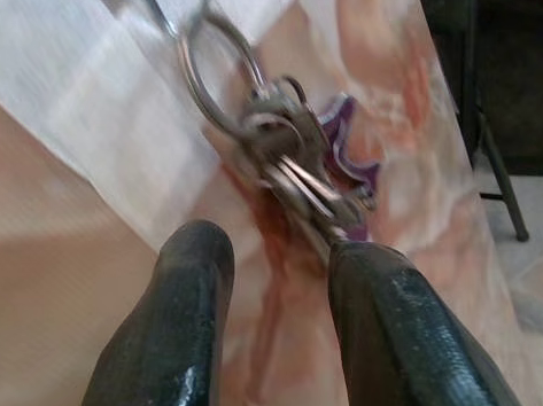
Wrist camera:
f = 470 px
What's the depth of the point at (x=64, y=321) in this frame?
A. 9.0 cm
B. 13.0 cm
A. 9.0 cm
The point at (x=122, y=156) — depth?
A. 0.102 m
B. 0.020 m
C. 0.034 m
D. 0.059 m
A. 0.102 m
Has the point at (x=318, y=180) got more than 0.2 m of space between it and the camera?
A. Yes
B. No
B. No
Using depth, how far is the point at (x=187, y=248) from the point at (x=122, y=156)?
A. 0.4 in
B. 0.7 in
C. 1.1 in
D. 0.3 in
C. 1.1 in
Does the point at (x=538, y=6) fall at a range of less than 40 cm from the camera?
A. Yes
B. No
B. No
